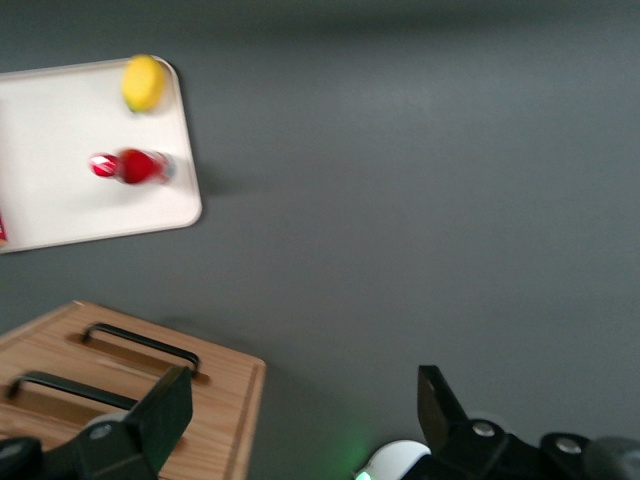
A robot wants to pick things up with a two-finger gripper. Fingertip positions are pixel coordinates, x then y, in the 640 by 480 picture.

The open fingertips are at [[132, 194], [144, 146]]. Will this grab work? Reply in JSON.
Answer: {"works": false, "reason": "slips"}

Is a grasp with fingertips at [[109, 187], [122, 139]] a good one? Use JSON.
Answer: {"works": true}

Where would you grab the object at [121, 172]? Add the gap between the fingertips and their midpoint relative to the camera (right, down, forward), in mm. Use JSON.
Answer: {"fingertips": [[112, 196], [141, 137]], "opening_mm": 86, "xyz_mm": [-253, -94, 492]}

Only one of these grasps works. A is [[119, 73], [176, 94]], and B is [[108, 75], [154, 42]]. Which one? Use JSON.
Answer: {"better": "A", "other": "slips"}

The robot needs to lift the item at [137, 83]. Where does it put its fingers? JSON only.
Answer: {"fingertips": [[122, 98], [171, 69]]}

